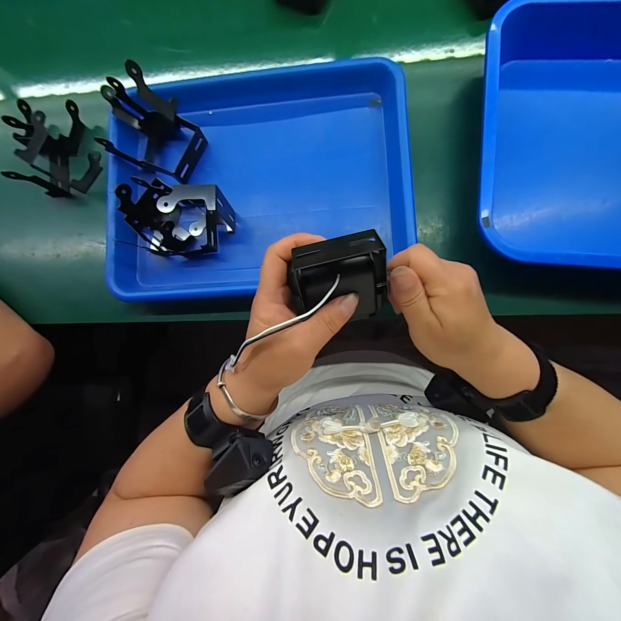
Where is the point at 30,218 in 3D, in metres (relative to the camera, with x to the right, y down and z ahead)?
(-0.359, -0.118, 0.350)

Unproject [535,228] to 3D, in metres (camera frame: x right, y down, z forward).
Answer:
(0.239, -0.087, 0.290)

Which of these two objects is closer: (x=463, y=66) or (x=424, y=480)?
(x=424, y=480)

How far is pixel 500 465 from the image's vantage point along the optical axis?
7.55 inches

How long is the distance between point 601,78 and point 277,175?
391 millimetres

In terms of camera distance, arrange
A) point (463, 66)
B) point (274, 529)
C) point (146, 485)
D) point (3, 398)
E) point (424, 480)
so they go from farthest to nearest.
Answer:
point (463, 66) > point (3, 398) > point (146, 485) > point (424, 480) > point (274, 529)

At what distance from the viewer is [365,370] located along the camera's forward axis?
0.38m

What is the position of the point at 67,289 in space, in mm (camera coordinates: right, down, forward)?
(-298, -25, 335)

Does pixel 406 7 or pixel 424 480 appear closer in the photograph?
pixel 424 480

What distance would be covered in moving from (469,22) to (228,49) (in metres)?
0.29

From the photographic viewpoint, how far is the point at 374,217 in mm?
301

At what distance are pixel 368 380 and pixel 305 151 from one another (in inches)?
11.30

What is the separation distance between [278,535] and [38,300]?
1.274 feet

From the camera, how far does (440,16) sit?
12.82 inches

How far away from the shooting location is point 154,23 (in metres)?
0.38

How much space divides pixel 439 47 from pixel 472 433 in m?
0.42

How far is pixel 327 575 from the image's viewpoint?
148mm

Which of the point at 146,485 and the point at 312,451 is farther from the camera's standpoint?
the point at 146,485

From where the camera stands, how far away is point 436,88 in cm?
30.8

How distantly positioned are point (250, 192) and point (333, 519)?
31.4 cm

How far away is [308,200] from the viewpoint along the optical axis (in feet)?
1.01

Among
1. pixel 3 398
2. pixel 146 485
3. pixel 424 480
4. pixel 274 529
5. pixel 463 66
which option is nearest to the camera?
pixel 274 529

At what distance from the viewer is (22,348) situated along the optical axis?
30.1 centimetres
